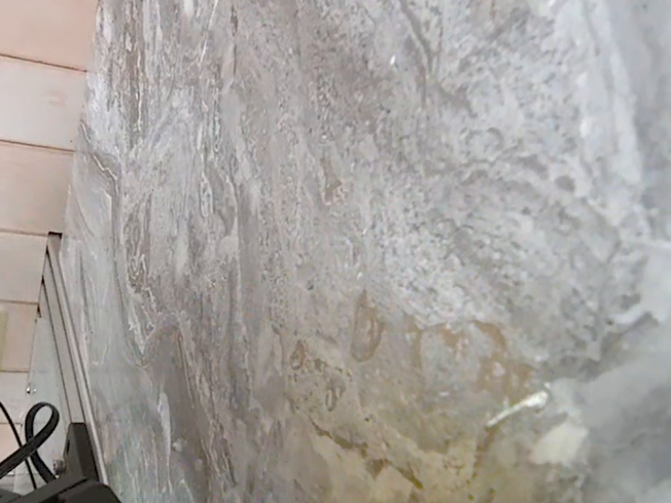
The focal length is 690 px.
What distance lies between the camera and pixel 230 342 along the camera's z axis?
0.795 feet

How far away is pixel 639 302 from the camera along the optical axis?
0.377 feet

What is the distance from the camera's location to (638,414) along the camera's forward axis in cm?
11.3

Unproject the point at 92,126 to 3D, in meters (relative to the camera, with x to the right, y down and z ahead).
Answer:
(-0.168, -0.079, 0.459)

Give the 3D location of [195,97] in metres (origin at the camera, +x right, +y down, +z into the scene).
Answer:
(-0.061, -0.059, 0.290)

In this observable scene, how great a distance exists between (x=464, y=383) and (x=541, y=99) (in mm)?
52

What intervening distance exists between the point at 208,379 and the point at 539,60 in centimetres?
16.6

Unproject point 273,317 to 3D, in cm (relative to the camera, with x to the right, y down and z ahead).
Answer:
(-2.1, 2.0, 21.5)

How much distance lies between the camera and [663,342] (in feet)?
0.36

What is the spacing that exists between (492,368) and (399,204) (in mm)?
45

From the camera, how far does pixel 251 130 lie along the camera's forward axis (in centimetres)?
24.0

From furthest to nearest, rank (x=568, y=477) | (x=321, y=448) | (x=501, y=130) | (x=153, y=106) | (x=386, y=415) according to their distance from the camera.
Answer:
1. (x=153, y=106)
2. (x=321, y=448)
3. (x=386, y=415)
4. (x=501, y=130)
5. (x=568, y=477)

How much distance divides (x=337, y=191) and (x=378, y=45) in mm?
35

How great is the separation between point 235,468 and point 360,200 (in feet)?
0.34

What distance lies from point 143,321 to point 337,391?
0.18 metres

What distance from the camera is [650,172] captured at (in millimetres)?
116

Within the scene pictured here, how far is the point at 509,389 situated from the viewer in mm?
134

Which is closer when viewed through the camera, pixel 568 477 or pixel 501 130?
pixel 568 477

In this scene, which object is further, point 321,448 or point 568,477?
point 321,448

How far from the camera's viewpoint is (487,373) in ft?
0.46

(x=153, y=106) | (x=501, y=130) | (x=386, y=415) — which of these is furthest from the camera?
(x=153, y=106)

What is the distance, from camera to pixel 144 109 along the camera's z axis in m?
0.35
